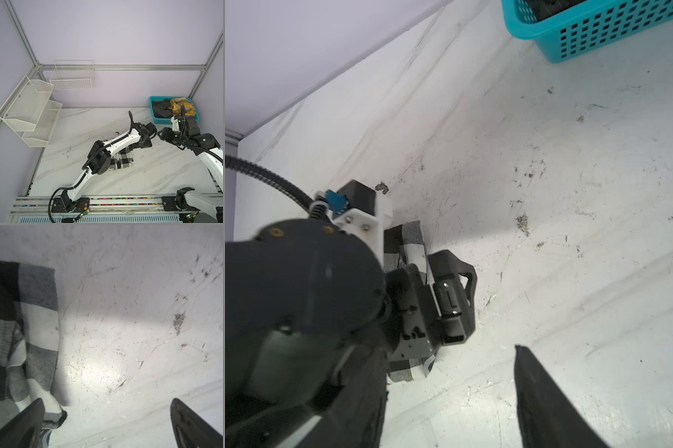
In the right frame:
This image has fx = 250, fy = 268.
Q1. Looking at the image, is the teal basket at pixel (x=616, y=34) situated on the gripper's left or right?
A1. right

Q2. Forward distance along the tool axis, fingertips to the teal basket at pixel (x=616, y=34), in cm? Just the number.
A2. 28.7

